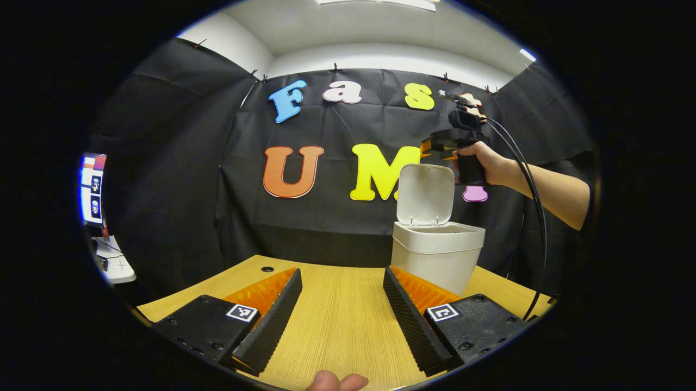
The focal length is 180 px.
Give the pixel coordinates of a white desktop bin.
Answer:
[435,255]

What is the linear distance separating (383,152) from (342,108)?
33.1 centimetres

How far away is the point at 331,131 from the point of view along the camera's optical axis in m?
0.78

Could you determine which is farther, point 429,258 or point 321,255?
point 321,255

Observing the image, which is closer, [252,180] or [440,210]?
[440,210]

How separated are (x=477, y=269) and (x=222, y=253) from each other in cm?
122.8

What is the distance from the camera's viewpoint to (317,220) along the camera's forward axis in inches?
28.60

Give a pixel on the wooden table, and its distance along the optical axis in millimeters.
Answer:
(342, 309), 367 millimeters

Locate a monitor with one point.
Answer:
(92, 187)

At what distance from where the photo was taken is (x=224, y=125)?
2.223 ft

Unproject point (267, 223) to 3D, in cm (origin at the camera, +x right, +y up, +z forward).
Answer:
(-35.4, -12.4, 73.2)

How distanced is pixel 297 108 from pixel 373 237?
2.698 feet

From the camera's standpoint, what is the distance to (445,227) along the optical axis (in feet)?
1.45

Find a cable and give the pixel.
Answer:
(541,218)

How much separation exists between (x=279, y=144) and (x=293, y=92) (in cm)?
37.9

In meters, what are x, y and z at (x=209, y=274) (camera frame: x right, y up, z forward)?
(-0.681, -0.425, 0.586)

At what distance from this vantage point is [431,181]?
456 mm

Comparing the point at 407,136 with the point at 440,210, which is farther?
the point at 407,136

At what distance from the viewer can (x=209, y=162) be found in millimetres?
633

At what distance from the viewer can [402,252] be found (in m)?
0.35

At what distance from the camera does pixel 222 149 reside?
699mm
